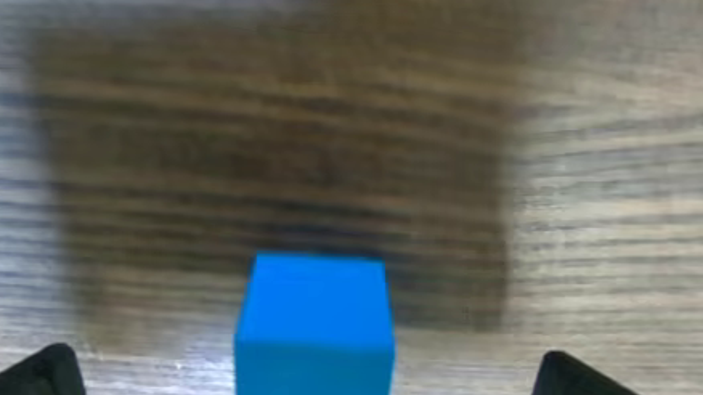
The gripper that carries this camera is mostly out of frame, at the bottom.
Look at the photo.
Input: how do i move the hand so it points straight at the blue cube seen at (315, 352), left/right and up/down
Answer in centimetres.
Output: Right: 0.1 centimeters; up: 1.5 centimeters
